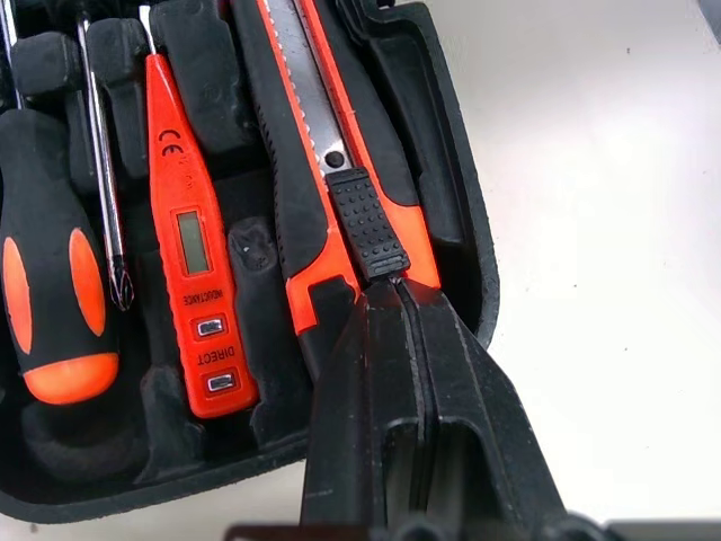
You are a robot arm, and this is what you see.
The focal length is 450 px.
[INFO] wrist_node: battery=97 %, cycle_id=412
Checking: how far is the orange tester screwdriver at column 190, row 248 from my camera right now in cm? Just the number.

11.5

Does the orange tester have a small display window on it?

Yes, the orange tester has a small display window.

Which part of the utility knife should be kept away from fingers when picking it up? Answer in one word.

Blade

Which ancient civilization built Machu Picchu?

The Inca

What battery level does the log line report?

97 %

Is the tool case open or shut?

It is open

